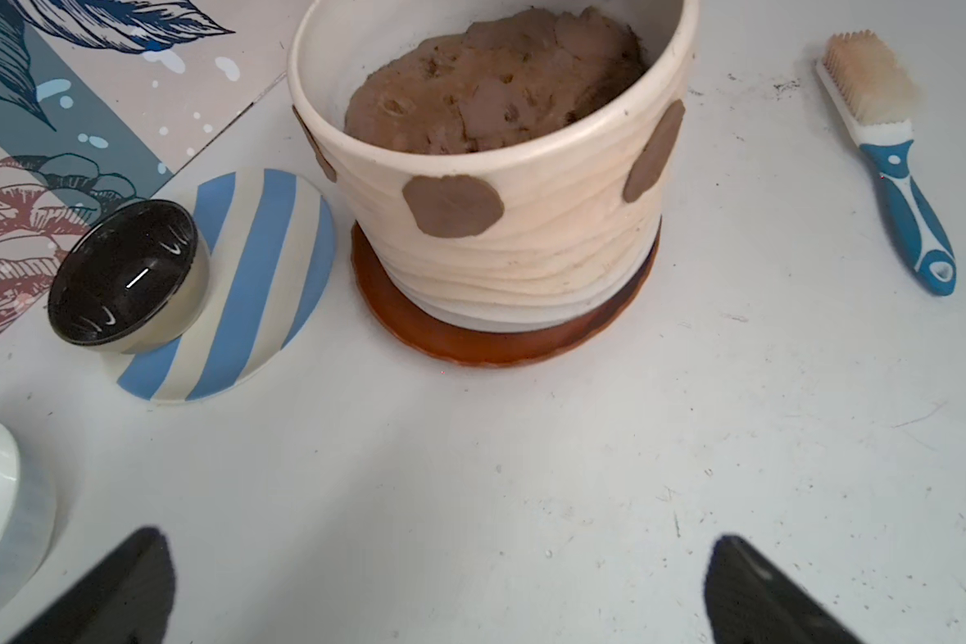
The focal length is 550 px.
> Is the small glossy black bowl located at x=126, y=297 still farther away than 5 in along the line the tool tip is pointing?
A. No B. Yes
B. Yes
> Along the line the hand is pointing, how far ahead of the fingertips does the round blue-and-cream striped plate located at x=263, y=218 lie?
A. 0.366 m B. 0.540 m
A. 0.366 m
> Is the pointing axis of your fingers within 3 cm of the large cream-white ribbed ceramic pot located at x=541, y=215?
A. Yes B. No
B. No
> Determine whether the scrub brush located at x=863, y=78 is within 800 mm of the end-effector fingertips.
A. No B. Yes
B. Yes
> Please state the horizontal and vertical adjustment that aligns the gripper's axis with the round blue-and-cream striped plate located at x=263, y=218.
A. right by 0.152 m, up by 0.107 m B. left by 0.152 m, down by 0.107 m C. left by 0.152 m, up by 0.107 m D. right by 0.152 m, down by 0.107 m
B. left by 0.152 m, down by 0.107 m
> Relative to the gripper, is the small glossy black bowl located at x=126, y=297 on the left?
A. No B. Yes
B. Yes
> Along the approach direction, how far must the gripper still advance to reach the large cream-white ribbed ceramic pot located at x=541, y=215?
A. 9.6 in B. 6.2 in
B. 6.2 in
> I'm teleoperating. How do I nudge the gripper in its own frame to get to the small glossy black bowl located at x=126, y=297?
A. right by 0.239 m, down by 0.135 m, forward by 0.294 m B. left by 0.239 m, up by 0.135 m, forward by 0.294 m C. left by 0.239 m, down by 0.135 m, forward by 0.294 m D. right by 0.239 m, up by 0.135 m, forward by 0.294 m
C. left by 0.239 m, down by 0.135 m, forward by 0.294 m
